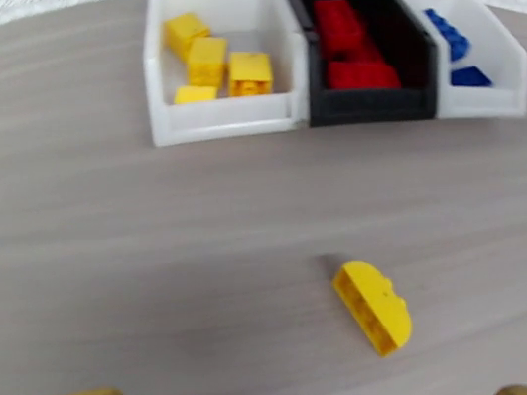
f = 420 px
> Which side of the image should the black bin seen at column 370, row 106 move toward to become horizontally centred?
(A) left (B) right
(A)
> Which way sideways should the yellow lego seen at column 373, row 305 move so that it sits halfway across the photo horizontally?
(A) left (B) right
(A)
